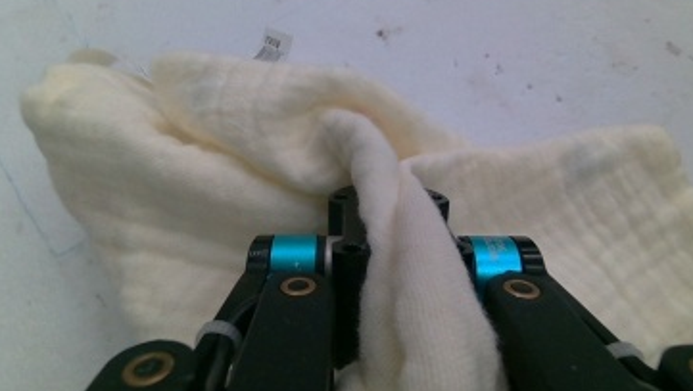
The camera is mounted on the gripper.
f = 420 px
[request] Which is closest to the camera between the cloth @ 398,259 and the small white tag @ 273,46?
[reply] the cloth
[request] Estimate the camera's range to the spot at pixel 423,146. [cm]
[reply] 11.8cm
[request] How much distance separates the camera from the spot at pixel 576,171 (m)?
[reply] 0.108m
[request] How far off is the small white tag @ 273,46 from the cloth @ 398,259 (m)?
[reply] 0.153m
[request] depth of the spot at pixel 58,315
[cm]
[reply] 13.6cm
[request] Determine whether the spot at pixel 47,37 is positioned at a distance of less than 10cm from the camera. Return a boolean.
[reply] false
